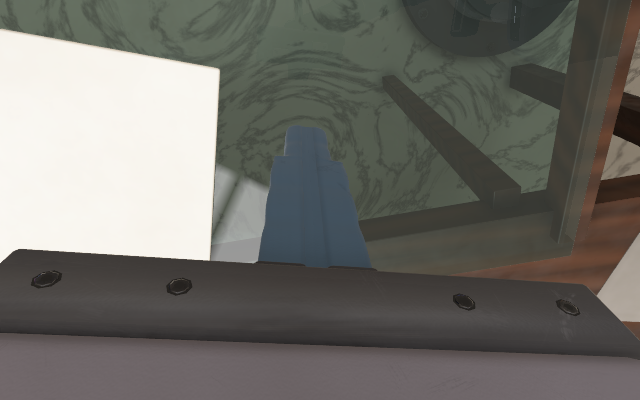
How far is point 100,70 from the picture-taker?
29.6cm

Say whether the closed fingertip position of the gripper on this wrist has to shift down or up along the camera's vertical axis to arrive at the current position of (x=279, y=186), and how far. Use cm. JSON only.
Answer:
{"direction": "down", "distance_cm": 2.5}

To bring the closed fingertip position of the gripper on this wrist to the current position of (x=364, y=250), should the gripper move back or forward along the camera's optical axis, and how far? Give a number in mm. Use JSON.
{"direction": "back", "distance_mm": 99}

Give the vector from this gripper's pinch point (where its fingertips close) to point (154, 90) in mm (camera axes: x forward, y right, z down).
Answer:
(100, -131, -62)

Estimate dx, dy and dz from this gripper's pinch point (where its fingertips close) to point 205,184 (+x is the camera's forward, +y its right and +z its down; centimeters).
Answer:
(14.7, -10.2, 1.5)

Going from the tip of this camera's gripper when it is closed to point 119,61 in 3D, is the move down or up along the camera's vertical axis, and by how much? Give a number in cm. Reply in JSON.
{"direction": "up", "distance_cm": 8.2}

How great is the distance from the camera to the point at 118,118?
1.038ft

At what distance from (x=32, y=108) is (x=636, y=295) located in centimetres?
76.7

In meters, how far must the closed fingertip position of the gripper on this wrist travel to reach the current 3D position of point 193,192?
0.19

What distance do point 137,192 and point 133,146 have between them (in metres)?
0.05

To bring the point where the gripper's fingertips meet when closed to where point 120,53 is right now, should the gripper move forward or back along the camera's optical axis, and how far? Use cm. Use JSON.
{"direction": "forward", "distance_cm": 8.5}

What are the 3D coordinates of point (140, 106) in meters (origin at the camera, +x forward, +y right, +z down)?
(0.312, -0.154, -0.080)

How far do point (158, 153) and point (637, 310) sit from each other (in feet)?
2.26

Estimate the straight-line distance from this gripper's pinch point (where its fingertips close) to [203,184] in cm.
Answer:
18.1

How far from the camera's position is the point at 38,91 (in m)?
0.30

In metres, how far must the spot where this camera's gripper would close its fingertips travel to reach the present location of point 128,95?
0.19

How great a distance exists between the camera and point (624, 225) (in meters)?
0.46

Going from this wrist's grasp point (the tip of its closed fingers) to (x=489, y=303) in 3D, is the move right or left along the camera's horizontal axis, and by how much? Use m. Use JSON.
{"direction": "right", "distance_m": 0.045}

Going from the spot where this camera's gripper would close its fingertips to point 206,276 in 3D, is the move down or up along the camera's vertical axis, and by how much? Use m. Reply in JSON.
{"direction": "down", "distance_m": 0.046}

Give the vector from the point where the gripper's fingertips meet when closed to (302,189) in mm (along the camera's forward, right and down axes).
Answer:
(-72, 2, 26)
